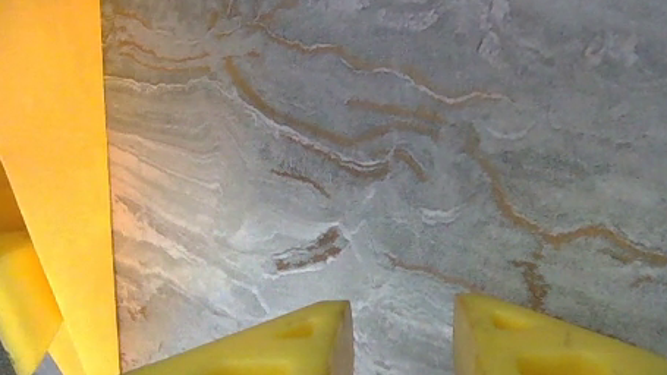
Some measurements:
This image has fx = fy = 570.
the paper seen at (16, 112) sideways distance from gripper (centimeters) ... left 10.8
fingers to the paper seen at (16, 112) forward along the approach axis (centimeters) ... 7.6
